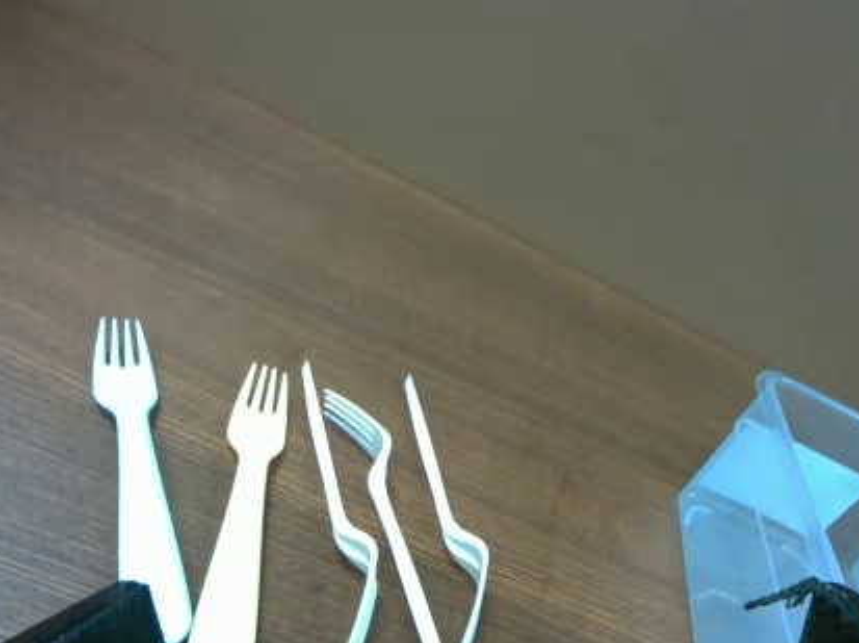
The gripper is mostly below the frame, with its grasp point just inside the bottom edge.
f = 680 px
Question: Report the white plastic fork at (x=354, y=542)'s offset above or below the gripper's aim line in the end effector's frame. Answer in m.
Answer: 0.118 down

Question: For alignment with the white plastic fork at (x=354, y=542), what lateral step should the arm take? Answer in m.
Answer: 0.055 left

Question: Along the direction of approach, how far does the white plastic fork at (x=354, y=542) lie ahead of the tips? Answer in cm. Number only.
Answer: 15.6

